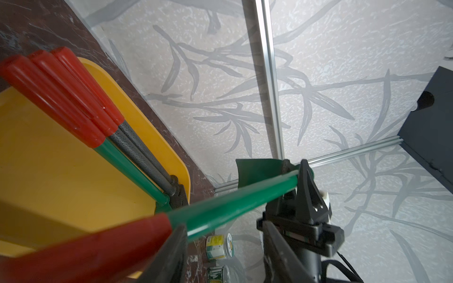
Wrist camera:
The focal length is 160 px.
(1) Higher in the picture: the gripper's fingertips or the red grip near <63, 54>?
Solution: In the picture, the red grip near <63, 54> appears higher than the gripper's fingertips.
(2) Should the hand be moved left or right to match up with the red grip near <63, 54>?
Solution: The red grip near <63, 54>? left.
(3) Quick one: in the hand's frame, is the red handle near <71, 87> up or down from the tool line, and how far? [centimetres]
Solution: Move the gripper 5.5 cm up.
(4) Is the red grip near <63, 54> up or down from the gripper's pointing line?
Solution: Move the gripper up.
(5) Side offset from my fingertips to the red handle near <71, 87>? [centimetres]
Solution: Around 18.5 cm to the left.
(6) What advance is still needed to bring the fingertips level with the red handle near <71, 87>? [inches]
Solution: Looks like 5.3 in.
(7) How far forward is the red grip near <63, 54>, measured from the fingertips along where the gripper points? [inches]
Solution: Approximately 5.8 in.
